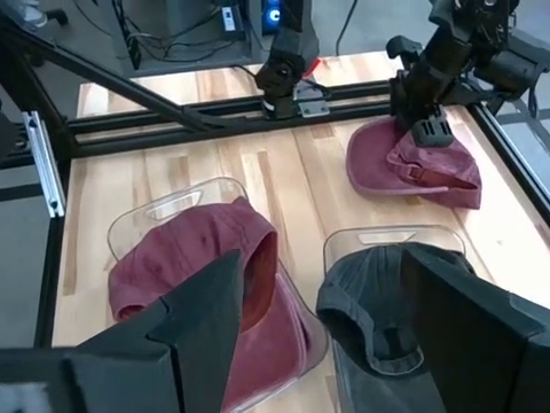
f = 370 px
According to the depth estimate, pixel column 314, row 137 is 66.4 cm from the camera.
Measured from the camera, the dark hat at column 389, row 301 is 44.4 cm away.
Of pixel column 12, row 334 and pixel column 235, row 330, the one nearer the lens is pixel column 235, row 330.
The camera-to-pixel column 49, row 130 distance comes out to 57.2 cm.
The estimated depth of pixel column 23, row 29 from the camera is 45.2 cm.
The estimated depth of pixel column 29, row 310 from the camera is 50.1 cm.
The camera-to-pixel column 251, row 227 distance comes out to 38.5 cm.
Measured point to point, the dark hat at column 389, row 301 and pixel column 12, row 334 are 131.7 cm apart.
